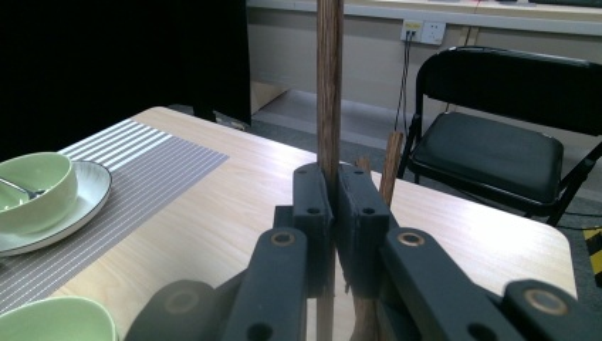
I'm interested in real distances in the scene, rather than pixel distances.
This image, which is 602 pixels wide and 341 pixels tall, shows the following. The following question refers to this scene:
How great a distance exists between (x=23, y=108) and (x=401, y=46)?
5.211ft

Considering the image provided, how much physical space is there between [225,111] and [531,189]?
1.405 m

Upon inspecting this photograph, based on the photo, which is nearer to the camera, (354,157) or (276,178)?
(276,178)

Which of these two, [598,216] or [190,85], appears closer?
[598,216]

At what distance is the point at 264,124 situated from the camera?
2012mm

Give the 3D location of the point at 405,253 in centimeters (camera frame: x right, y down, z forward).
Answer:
(2.2, 1.8, 6.5)

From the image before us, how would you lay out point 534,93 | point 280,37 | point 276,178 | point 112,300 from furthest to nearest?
point 280,37 > point 534,93 > point 276,178 > point 112,300

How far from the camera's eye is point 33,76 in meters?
1.219

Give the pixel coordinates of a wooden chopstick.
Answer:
(328, 85)

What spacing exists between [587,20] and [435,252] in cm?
142.7

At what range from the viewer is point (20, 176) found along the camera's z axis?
1.414ft

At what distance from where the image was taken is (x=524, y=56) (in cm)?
62.8

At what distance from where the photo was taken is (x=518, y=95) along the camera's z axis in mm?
703

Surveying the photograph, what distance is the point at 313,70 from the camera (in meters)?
1.666

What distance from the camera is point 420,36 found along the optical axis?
4.236 ft

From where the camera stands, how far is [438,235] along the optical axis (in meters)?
0.393

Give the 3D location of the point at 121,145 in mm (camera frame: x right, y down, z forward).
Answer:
(-344, -46, 590)

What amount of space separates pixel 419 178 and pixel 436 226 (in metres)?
1.030
